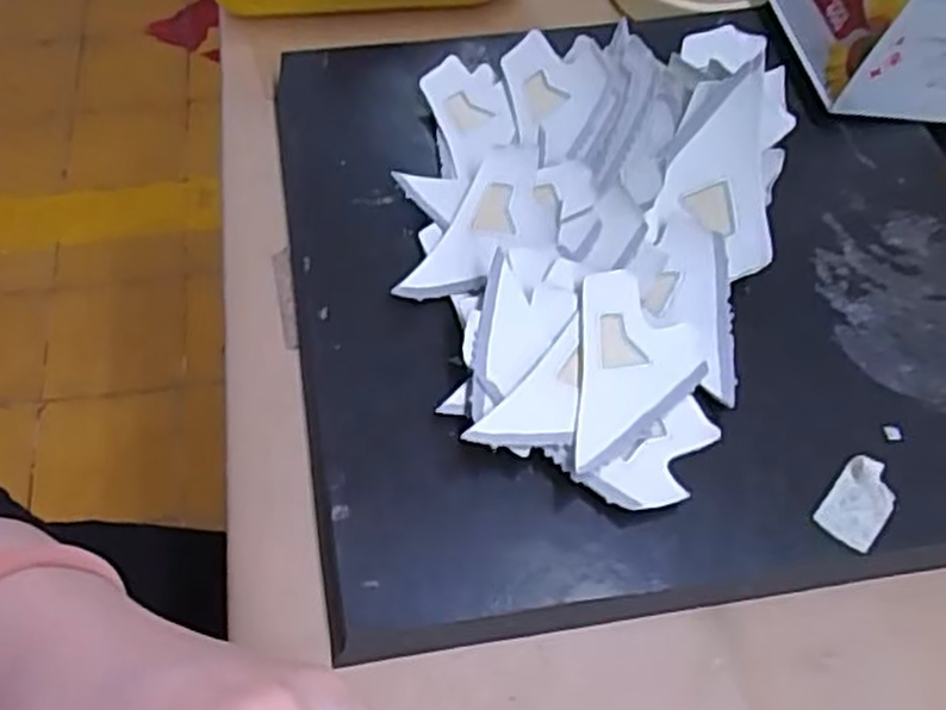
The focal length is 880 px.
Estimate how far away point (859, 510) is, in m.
0.318
